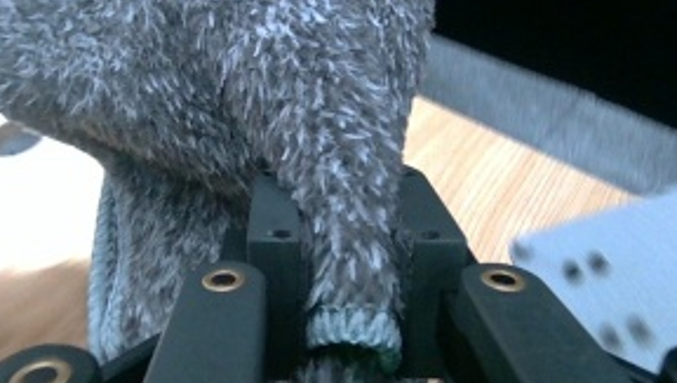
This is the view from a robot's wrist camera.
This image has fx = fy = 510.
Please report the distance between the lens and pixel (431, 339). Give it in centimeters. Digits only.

8.7

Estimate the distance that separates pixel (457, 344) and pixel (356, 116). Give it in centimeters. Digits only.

4.5

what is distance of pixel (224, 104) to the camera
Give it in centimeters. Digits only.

11.3

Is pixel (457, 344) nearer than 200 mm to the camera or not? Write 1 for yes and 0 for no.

1

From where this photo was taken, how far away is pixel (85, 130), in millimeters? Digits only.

139

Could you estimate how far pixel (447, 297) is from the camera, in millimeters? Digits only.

84

